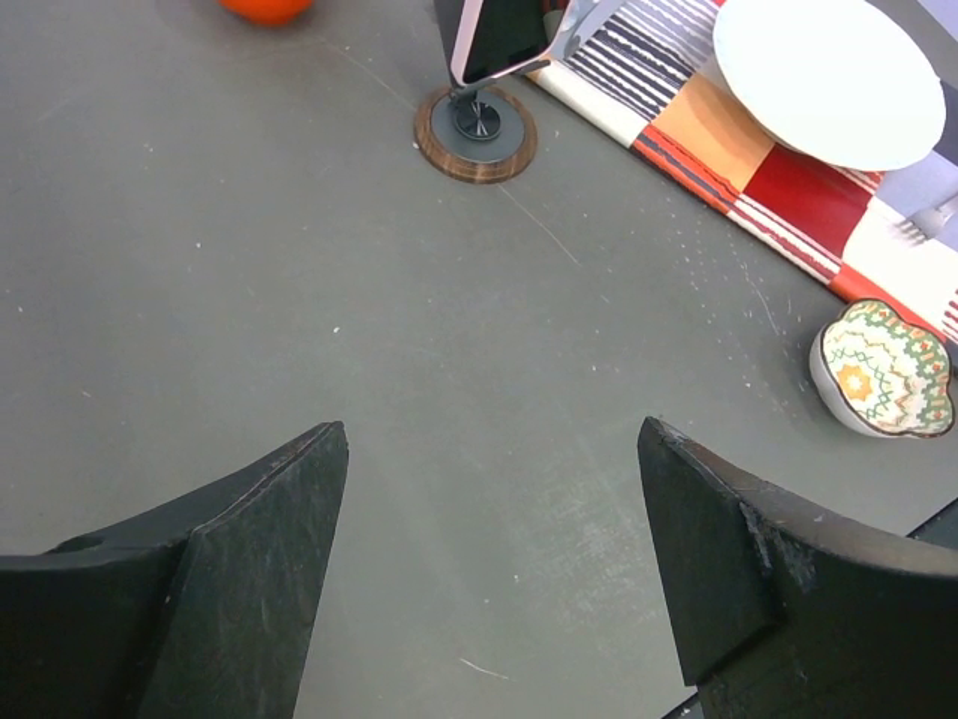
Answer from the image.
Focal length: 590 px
### For alignment with the round wood-rimmed stand at (x=476, y=135), would you move the gripper left or right?
left

### How far does the phone at (x=494, y=38) sit from the gripper fingertips? Answer in cm. Digits only.
30.6

### Still short of the round wood-rimmed stand at (x=476, y=135) after the jaws advance 20 centimetres straight ahead?
yes

